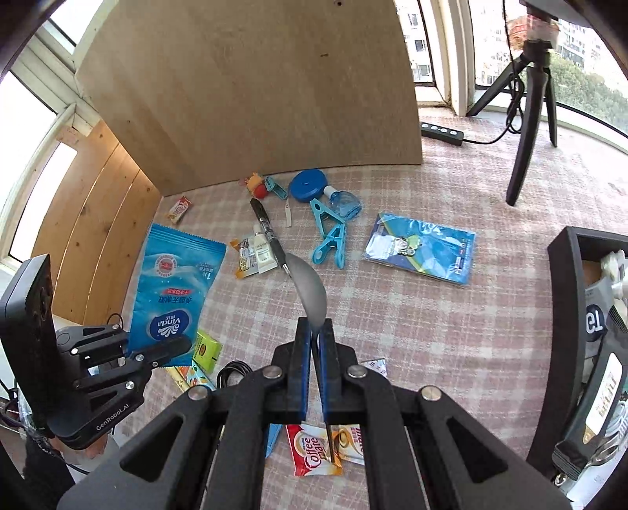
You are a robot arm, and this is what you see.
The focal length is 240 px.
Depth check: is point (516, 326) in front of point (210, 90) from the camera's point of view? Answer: Yes
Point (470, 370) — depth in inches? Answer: About 6.6 in from the camera.
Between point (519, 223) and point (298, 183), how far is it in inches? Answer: About 10.9 in apart.
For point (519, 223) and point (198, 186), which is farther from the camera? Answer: Point (198, 186), by depth.
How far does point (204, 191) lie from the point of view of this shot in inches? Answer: Close to 16.4 in.
